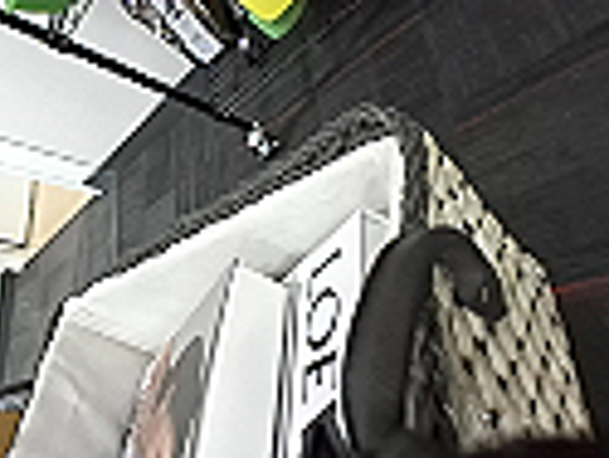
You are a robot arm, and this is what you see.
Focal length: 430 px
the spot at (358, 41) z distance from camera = 1029 millimeters
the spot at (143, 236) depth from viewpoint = 1596 millimeters
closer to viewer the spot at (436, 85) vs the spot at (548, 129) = the spot at (548, 129)
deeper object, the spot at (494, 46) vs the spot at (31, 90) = the spot at (31, 90)
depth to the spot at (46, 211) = 2636 millimeters
